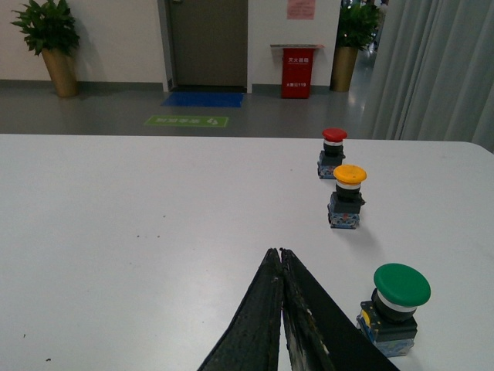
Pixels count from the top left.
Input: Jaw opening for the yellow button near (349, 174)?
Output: 0.036 meters.
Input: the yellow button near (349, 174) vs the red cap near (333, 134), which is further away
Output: The red cap.
